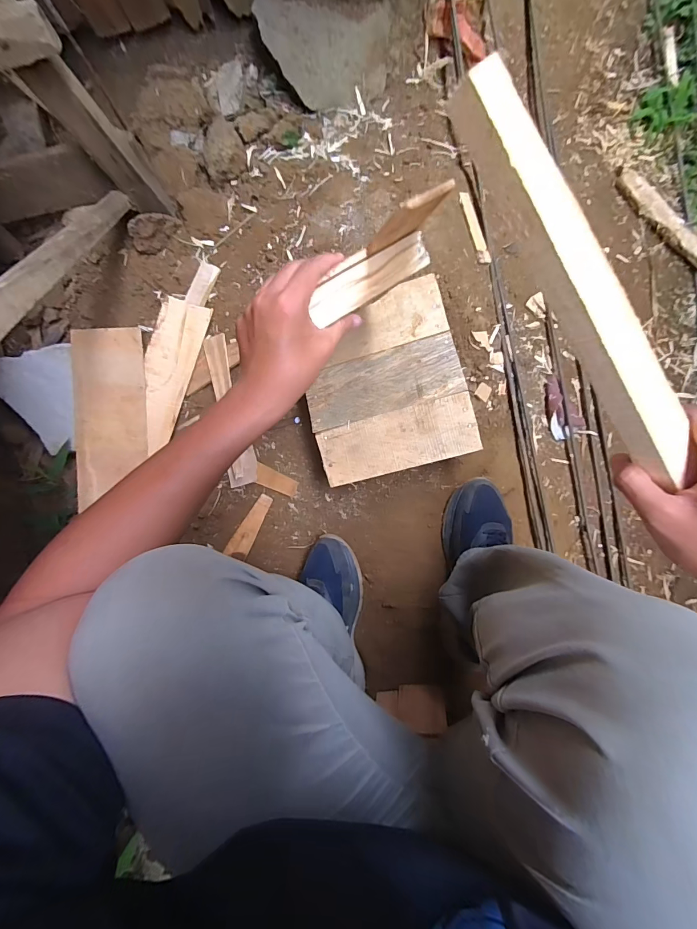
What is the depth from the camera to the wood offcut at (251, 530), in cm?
70.6
